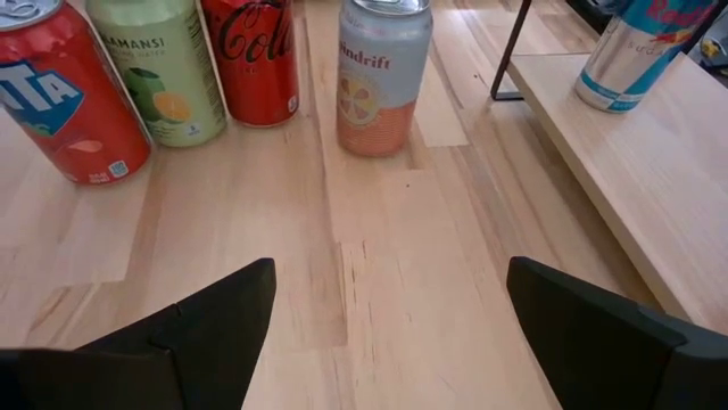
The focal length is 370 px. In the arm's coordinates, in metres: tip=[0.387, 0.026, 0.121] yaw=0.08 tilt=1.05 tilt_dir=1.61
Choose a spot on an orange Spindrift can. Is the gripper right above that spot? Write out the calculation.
Orange Spindrift can: at (385, 74)
Spot straight below the gripper: (364, 386)
Offset right in the image ≈ 0.008 m
Offset up in the image ≈ 0.177 m
Image right, in the arm's axes = (cos(yaw), sin(yaw)) = (cos(0.08), sin(0.08)) = (0.997, 0.080)
Image up, in the arm's axes = (-sin(yaw), cos(yaw)) = (-0.080, 0.997)
Move = offset right × image right + offset up × image up = 0.008 × (0.997, 0.080) + 0.177 × (-0.080, 0.997) = (-0.006, 0.177) m
New position = tip + move = (0.387, 0.026) + (-0.006, 0.177) = (0.381, 0.203) m
Distance to move = √((-0.006)² + 0.177²) = 0.177 m
Lined up (within 0.02 m)? 0.177 ≥ 0.02, so no
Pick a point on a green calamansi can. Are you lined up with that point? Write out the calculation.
Green calamansi can: at (171, 68)
Spot straight below the gripper: (364, 386)
Offset right in the image ≈ -0.139 m
Offset up in the image ≈ 0.180 m
Image right, in the arm's axes = (cos(yaw), sin(yaw)) = (cos(0.08), sin(0.08)) = (0.997, 0.080)
Image up, in the arm's axes = (-sin(yaw), cos(yaw)) = (-0.080, 0.997)
Move = offset right × image right + offset up × image up = -0.139 × (0.997, 0.080) + 0.180 × (-0.080, 0.997) = (-0.153, 0.168) m
New position = tip + move = (0.387, 0.026) + (-0.153, 0.168) = (0.234, 0.194) m
Distance to move = √((-0.153)² + 0.168²) = 0.227 m
Lined up (within 0.02 m)? 0.227 ≥ 0.02, so no
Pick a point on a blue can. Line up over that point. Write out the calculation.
Blue can: at (631, 51)
Spot straight below the gripper: (364, 386)
Offset right in the image ≈ 0.198 m
Offset up in the image ≈ 0.213 m
Image right, in the arm's axes = (cos(yaw), sin(yaw)) = (cos(0.08), sin(0.08)) = (0.997, 0.080)
Image up, in the arm's axes = (-sin(yaw), cos(yaw)) = (-0.080, 0.997)
Move = offset right × image right + offset up × image up = 0.198 × (0.997, 0.080) + 0.213 × (-0.080, 0.997) = (0.180, 0.228) m
New position = tip + move = (0.387, 0.026) + (0.180, 0.228) = (0.567, 0.254) m
Distance to move = √(0.180² + 0.228²) = 0.290 m
Lined up already (within 0.02 m)? 0.290 ≥ 0.02, so no
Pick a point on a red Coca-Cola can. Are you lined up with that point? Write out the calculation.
Red Coca-Cola can: at (253, 59)
Spot straight below the gripper: (364, 386)
Offset right in the image ≈ -0.088 m
Offset up in the image ≈ 0.205 m
Image right, in the arm's axes = (cos(yaw), sin(yaw)) = (cos(0.08), sin(0.08)) = (0.997, 0.080)
Image up, in the arm's axes = (-sin(yaw), cos(yaw)) = (-0.080, 0.997)
Move = offset right × image right + offset up × image up = -0.088 × (0.997, 0.080) + 0.205 × (-0.080, 0.997) = (-0.104, 0.197) m
New position = tip + move = (0.387, 0.026) + (-0.104, 0.197) = (0.283, 0.223) m
Distance to move = √((-0.104)² + 0.197²) = 0.223 m
Lined up (within 0.02 m)? 0.223 ≥ 0.02, so no
